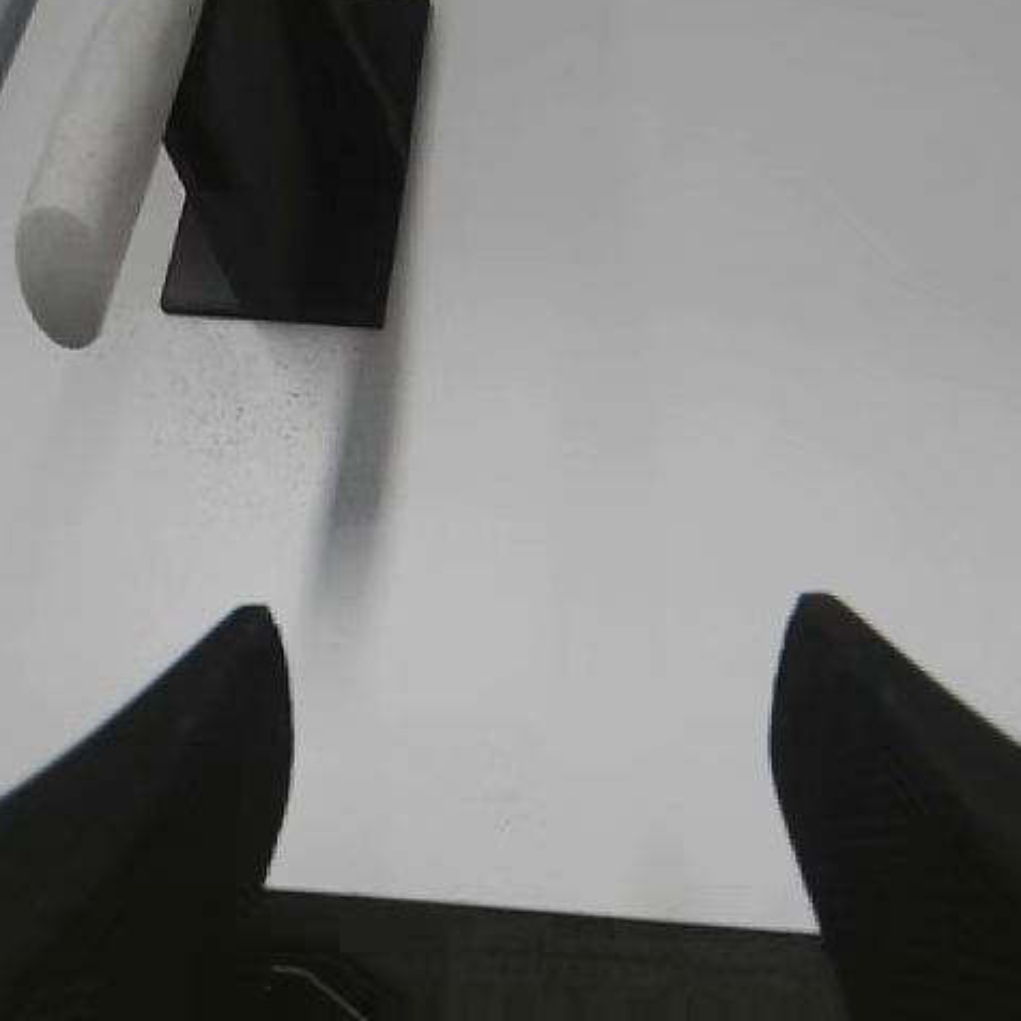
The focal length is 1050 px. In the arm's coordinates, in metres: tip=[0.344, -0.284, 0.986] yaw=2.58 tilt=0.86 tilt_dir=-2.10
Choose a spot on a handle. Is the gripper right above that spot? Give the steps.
Handle: at (84, 198)
Going straight down, the gripper lands at: (554, 850)
Offset right in the image ≈ -0.092 m
Offset up in the image ≈ 0.114 m
Image right, in the arm's axes = (cos(yaw), sin(yaw)) = (cos(2.58), sin(2.58)) = (-0.846, 0.533)
Image up, in the arm's axes = (-sin(yaw), cos(yaw)) = (-0.533, -0.846)
Move = offset right × image right + offset up × image up = -0.092 × (-0.846, 0.533) + 0.114 × (-0.533, -0.846) = (0.017, -0.145) m
New position = tip + move = (0.344, -0.284) + (0.017, -0.145) = (0.361, -0.429) m
Length of the move = √(0.017² + (-0.145)²) = 0.146 m
Lined up (within 0.02 m)? 0.146 ≥ 0.02, so no
